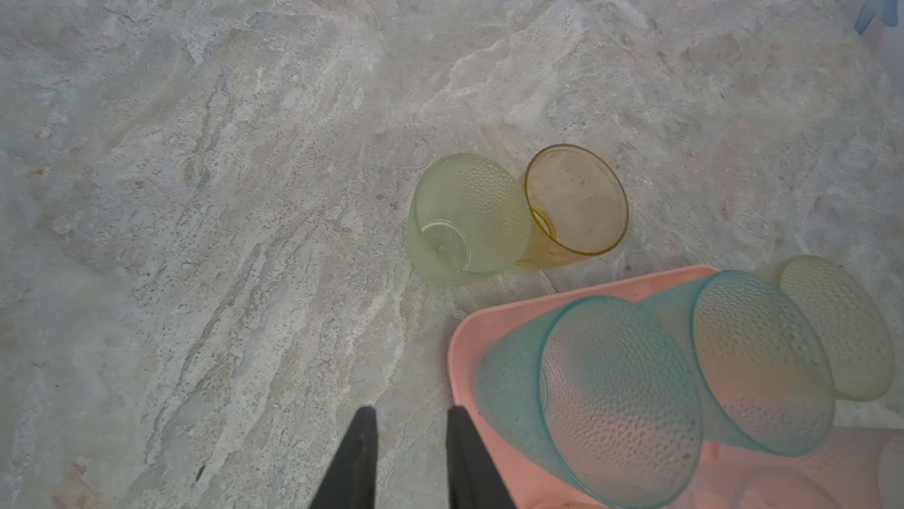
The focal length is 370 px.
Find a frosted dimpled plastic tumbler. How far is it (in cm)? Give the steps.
Position in the image: (585, 391)
Edges: (548, 471), (656, 320)
Size in the image = sqrt((656 - 548)^2 + (471 - 320)^2) = 186 px
Actual size: about 8.1 cm
Distance = focal length * actual size / size in the image = 370 * 8.1 / 186 = 16.1 cm
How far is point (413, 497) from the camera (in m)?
0.234
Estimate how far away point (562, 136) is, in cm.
36.4
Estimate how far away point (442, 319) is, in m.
0.277
